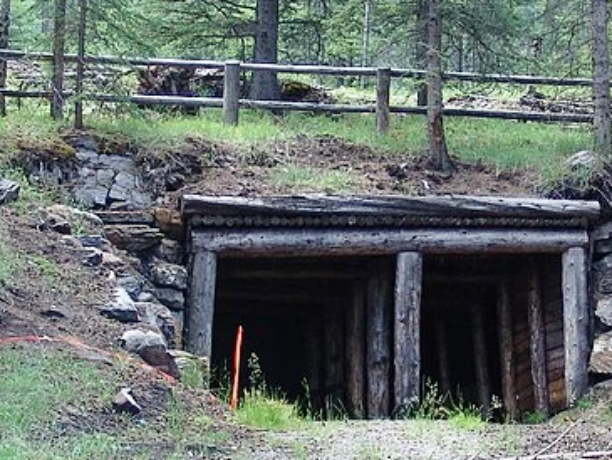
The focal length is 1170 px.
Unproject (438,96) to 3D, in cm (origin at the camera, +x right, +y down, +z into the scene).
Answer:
(188, -189, 1655)

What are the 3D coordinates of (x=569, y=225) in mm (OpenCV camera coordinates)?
(3475, -64, 15213)

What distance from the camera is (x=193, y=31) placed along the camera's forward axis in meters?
21.2

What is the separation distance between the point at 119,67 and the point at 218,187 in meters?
4.58

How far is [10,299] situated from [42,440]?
11.4 ft

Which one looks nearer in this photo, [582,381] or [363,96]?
[582,381]

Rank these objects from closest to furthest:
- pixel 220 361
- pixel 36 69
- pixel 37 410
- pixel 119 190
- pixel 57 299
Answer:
1. pixel 37 410
2. pixel 57 299
3. pixel 119 190
4. pixel 220 361
5. pixel 36 69

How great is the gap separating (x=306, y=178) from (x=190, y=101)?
2.67 metres

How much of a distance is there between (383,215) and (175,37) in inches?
307

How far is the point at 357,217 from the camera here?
14.7 metres

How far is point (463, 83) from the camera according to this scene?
725 inches

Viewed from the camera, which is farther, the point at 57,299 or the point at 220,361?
the point at 220,361

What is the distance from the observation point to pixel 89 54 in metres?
17.3

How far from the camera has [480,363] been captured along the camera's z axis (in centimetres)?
1818

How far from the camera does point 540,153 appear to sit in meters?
17.0

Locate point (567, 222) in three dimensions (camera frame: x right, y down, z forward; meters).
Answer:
(3.44, -0.11, 15.14)

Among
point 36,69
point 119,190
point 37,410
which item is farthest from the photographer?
point 36,69

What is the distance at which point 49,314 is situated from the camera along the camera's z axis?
12.1 metres

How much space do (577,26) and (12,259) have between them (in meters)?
9.47

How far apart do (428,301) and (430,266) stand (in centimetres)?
98

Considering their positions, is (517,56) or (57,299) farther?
(517,56)

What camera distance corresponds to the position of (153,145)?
1579 centimetres

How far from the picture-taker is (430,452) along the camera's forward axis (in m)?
9.73
